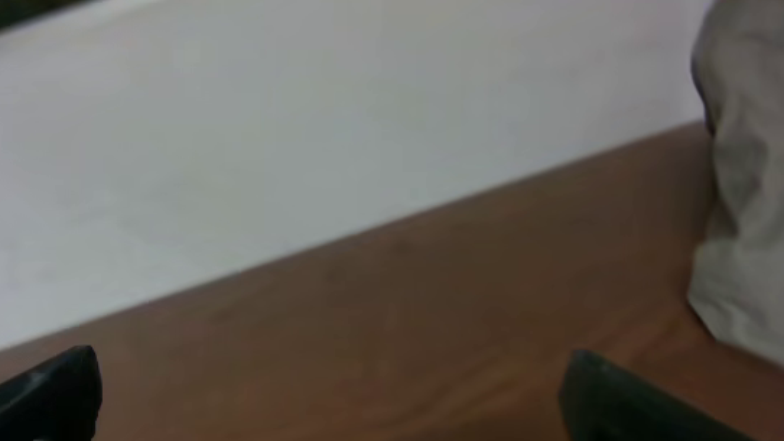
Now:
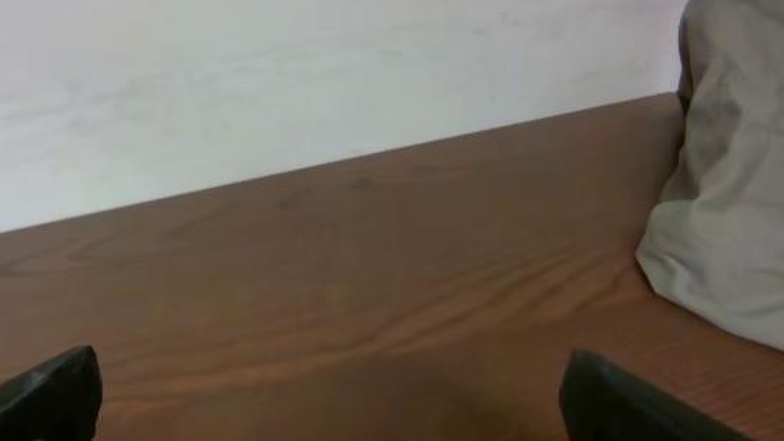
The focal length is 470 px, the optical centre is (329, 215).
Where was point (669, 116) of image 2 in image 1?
[700, 143]
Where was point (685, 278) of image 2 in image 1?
[742, 320]
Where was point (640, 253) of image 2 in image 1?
[691, 296]
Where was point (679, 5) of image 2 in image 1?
[693, 34]
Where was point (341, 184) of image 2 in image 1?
[381, 250]
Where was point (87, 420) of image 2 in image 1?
on the gripper
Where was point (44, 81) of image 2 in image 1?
[101, 187]
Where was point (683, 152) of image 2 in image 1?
[718, 186]
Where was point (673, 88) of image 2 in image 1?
[700, 116]
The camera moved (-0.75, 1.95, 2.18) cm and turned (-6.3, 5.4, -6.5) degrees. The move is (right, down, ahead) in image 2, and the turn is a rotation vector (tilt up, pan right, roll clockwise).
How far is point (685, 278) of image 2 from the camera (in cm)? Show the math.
Match in image 1: (742, 320)
Lens distortion: small
With the camera's turn undone = (742, 320) rotated by (6.3, -5.4, 6.5) degrees = (652, 301)
Shift in x = 652 - 685 = -33 px
Pixels from centre = 652 - 329 = 323 px
Depth = (focal length * move right - pixels from centre * move ahead) / shift = (470 * (-0.75) - 323 * 2.18) / (-33) = (-352.5 - 704.14) / (-33) = -1056.64 / (-33) = 32.0 cm
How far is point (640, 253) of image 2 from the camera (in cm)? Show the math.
Match in image 1: (691, 296)
Lens distortion: small
With the camera's turn undone = (691, 296) rotated by (6.3, -5.4, 6.5) degrees = (612, 275)
Shift in x = 612 - 640 = -28 px
Pixels from centre = 612 - 329 = 283 px
Depth = (focal length * move right - pixels from centre * move ahead) / shift = (470 * (-0.75) - 283 * 2.18) / (-28) = (-352.5 - 616.94) / (-28) = -969.44 / (-28) = 34.6 cm
